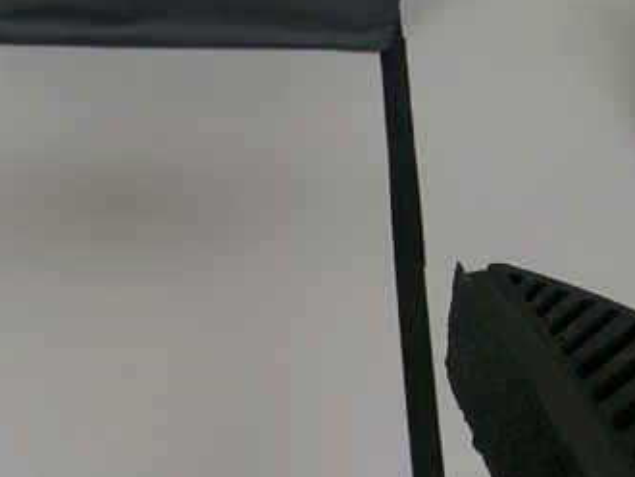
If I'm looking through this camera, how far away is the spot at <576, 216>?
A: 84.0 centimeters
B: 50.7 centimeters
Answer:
B
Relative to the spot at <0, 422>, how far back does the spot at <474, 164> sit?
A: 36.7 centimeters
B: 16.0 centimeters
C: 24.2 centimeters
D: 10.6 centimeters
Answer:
D
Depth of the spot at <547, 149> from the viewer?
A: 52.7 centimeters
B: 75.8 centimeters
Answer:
A
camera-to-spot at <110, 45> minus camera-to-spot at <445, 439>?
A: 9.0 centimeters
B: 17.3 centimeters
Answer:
A
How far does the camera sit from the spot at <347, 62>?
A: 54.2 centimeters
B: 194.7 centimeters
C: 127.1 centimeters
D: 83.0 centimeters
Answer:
A
